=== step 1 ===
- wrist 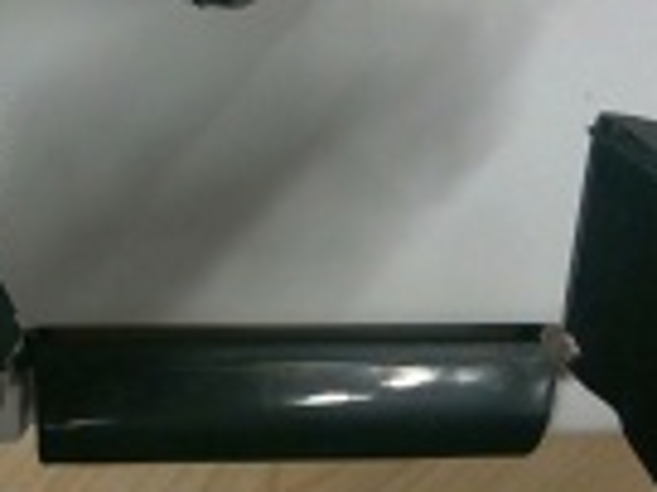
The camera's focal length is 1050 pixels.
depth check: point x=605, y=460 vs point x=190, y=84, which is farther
Point x=605, y=460
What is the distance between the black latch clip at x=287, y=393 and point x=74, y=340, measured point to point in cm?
Approximately 2.8 centimeters
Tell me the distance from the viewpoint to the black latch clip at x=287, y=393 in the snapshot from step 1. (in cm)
Approximately 13.5 centimeters
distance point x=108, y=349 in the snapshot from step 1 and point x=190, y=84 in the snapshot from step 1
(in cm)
Approximately 3.5 centimeters
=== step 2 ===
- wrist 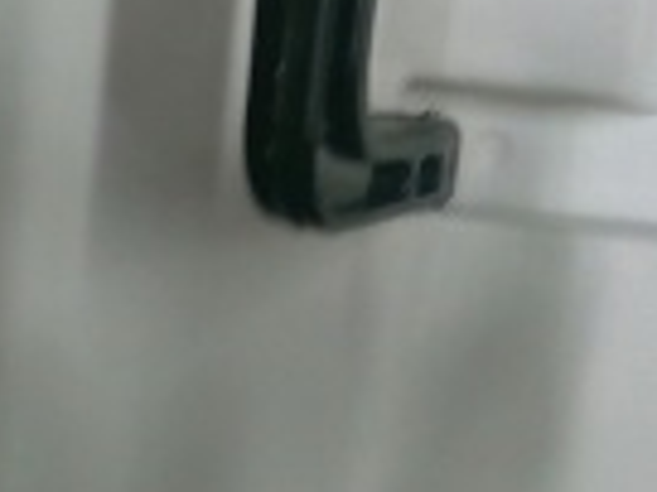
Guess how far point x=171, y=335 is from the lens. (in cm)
Approximately 12.7 centimeters
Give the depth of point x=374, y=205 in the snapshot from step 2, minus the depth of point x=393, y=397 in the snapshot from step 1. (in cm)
-2.1 centimeters
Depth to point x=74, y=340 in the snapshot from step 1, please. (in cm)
Approximately 12.9 centimeters
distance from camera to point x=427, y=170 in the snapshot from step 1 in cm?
Approximately 13.1 centimeters
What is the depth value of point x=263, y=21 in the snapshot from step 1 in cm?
Approximately 11.9 centimeters
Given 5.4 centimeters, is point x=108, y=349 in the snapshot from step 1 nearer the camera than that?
No
